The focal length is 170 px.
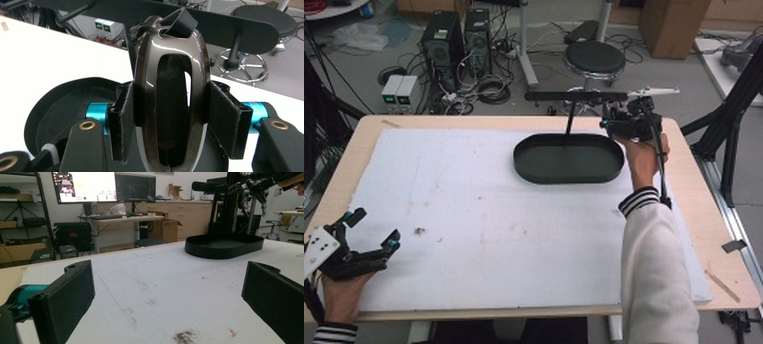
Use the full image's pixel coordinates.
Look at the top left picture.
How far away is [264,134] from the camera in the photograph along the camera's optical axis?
64mm

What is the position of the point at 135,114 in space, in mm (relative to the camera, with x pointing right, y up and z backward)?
(-9, -16, -96)

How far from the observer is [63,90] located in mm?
302

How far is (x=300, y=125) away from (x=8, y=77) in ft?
1.780

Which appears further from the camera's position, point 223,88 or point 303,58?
point 303,58

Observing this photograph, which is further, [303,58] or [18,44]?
[303,58]

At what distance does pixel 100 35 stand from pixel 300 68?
4.773 feet

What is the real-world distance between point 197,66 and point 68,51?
389 mm

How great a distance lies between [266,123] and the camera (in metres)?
0.066

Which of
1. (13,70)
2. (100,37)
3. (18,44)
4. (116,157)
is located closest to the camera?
(116,157)

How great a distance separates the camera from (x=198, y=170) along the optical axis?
0.231 m

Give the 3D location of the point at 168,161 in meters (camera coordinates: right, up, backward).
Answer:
(0.010, -0.043, -0.097)

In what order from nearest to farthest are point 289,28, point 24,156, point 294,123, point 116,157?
point 24,156, point 116,157, point 294,123, point 289,28

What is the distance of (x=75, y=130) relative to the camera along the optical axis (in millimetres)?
63

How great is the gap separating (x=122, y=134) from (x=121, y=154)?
0.033ft

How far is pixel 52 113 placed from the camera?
28.9 cm

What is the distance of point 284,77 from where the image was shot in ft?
3.644

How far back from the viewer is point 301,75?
1126 millimetres

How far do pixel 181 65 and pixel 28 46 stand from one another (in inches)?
18.22

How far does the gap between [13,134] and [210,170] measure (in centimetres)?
30.1

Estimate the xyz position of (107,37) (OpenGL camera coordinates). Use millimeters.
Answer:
(-334, 368, -1327)

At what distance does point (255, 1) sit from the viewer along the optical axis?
5.580 feet
